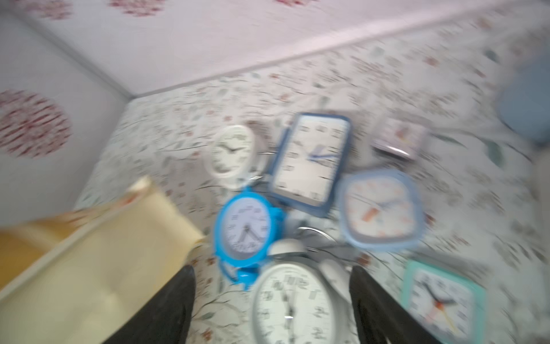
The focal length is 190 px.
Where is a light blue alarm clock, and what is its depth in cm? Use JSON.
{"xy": [249, 221], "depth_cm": 30.6}
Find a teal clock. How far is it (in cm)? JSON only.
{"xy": [442, 299], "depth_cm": 20.8}
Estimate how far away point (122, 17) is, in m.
0.493
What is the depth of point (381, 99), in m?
0.330
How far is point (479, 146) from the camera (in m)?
0.251
